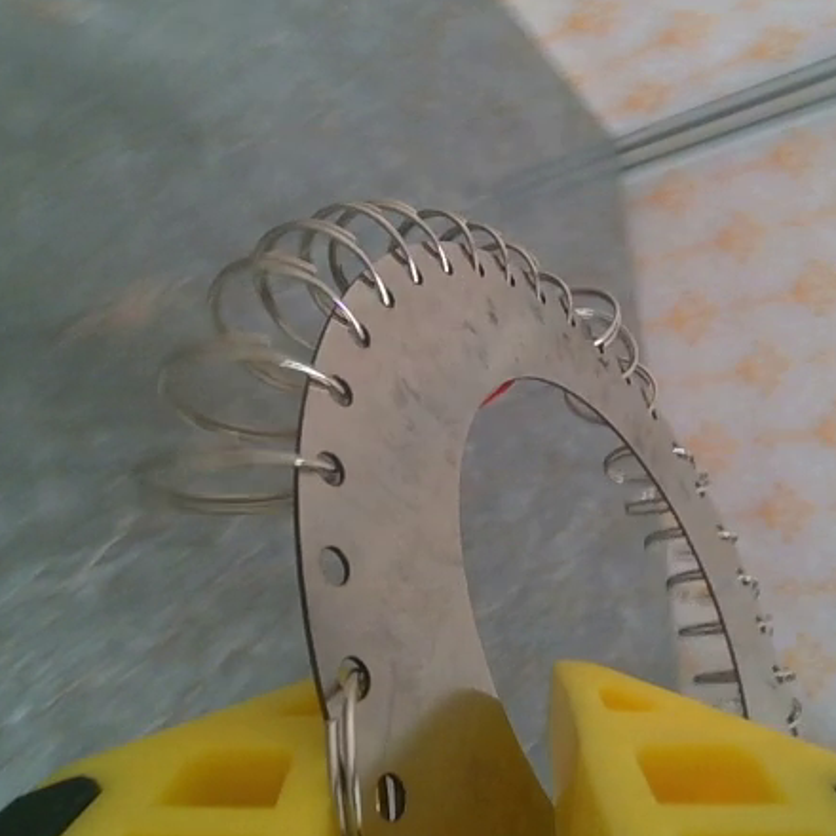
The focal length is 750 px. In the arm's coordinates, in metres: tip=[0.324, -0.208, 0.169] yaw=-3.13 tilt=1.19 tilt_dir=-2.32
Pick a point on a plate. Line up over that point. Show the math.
Plate: at (405, 519)
Spot straight below the gripper: (461, 702)
Offset right in the image ≈ -0.011 m
Offset up in the image ≈ 0.021 m
Image right, in the arm's axes = (cos(yaw), sin(yaw)) = (cos(-3.13), sin(-3.13)) = (-1.000, -0.012)
Image up, in the arm's axes = (-sin(yaw), cos(yaw)) = (0.012, -1.000)
Move = offset right · image right + offset up · image up = -0.011 · (-1.000, -0.012) + 0.021 · (0.012, -1.000) = (0.011, -0.021) m
Goal = tip + move = (0.324, -0.208) + (0.011, -0.021) = (0.335, -0.229) m
Distance to move = √(0.011² + (-0.021)²) = 0.024 m
Lined up already (within 0.02 m)? 0.024 ≥ 0.02, so no
